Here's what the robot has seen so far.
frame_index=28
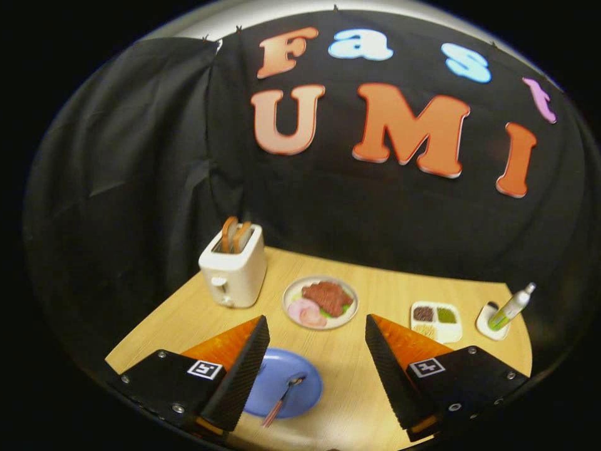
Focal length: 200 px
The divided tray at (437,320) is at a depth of 36.6 centimeters.
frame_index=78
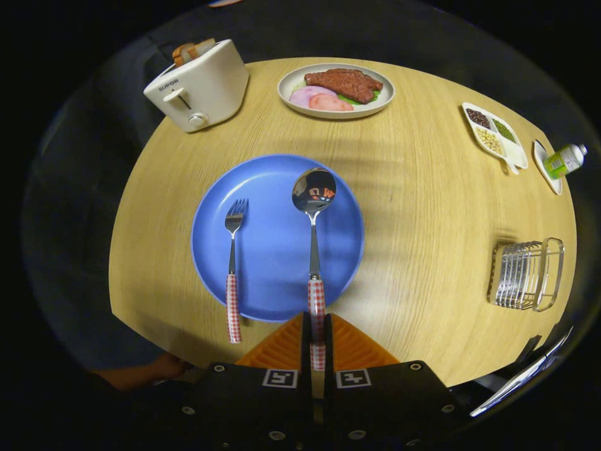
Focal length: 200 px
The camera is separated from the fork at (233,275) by 21.1 centimeters.
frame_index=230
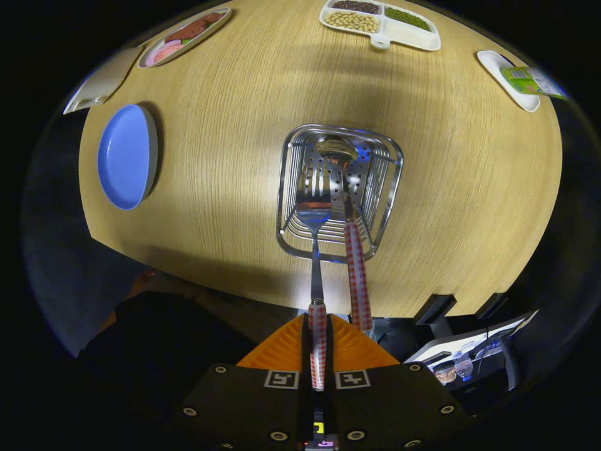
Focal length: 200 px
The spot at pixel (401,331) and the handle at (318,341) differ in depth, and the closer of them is the handle at (318,341).
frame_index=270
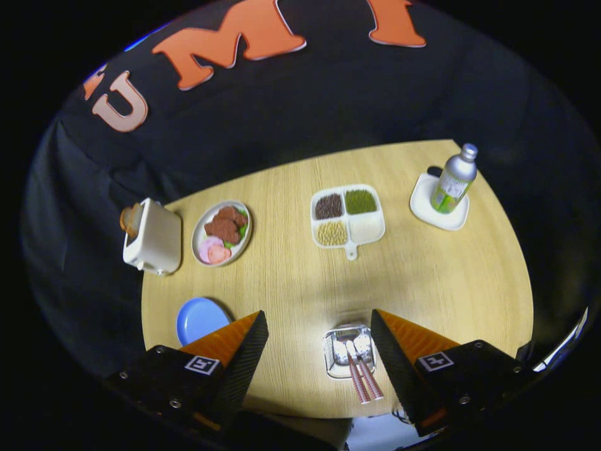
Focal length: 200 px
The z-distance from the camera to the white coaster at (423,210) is 38.3 centimeters.
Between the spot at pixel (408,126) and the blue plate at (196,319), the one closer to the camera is the blue plate at (196,319).
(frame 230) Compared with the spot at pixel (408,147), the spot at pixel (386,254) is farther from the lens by 6.4 centimeters.
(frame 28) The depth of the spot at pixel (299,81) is 59.0 centimeters.
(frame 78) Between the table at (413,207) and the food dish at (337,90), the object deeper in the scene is the food dish.
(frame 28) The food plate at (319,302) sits 45.9 centimeters from the camera.
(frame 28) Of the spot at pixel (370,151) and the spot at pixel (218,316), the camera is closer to the spot at pixel (218,316).
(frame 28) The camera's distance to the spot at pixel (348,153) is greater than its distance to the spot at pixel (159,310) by 23.9 centimeters.
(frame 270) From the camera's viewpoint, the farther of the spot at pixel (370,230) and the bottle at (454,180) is the spot at pixel (370,230).
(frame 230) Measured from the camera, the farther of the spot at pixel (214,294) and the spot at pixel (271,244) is the spot at pixel (214,294).
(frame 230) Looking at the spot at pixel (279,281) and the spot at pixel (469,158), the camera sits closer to the spot at pixel (469,158).
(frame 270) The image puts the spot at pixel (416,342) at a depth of 8.0 centimeters.
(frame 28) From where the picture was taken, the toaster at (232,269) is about 38.7 centimeters away.
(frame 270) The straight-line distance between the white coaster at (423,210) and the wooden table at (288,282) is 33.9 centimeters.
